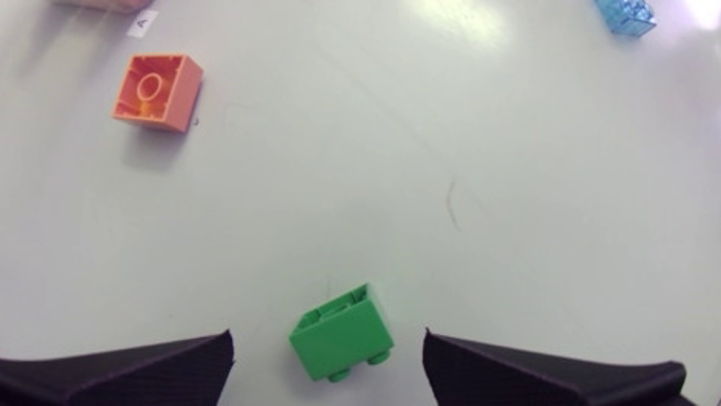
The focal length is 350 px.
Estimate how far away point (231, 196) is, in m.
0.15
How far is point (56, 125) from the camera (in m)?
0.16
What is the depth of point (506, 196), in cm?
13.5
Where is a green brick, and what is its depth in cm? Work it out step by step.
Position in the image: (342, 334)
Opposite edges: (298, 357), (382, 318)
Size in pixels = √((382 − 298)² + (357 − 318)²) = 93 px
Physical size ≈ 3.2 cm
Depth = focal length × physical size ÷ size in pixels = 350 × 3.2 ÷ 93 = 12.0 cm
